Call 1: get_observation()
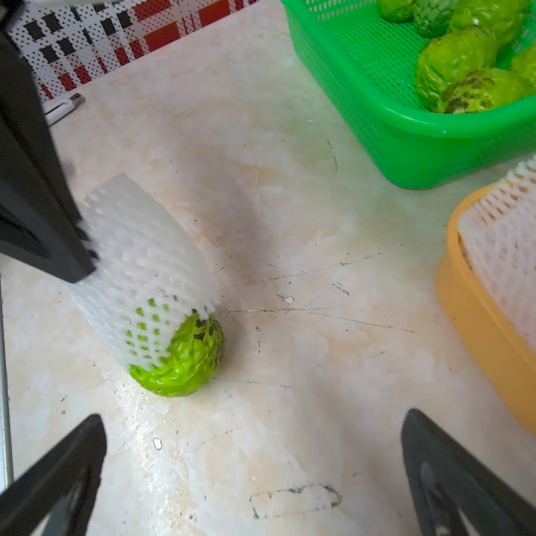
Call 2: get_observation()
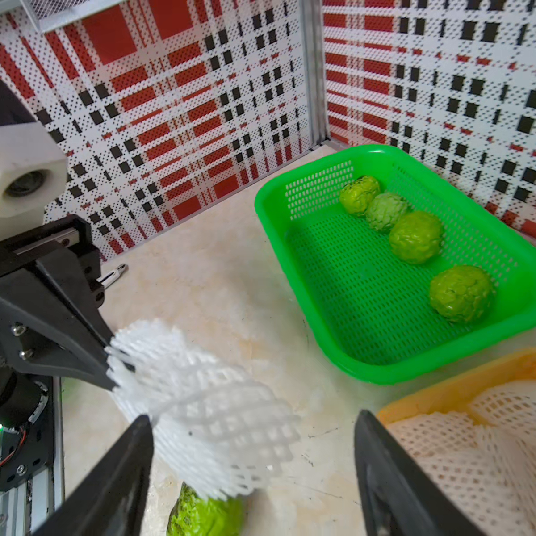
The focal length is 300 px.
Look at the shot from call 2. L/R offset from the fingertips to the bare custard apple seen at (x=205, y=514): Left by 0.040 meters.
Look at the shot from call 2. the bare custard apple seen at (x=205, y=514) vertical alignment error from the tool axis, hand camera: Down by 0.235 meters.
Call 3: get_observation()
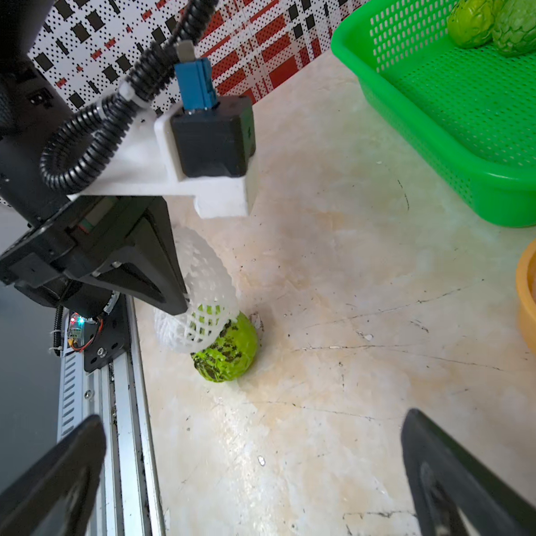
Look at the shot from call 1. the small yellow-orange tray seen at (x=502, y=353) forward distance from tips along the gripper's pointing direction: 0.075 meters.
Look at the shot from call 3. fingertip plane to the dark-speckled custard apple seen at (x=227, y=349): 0.154 meters.
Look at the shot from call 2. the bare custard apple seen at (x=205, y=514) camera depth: 0.282 meters.
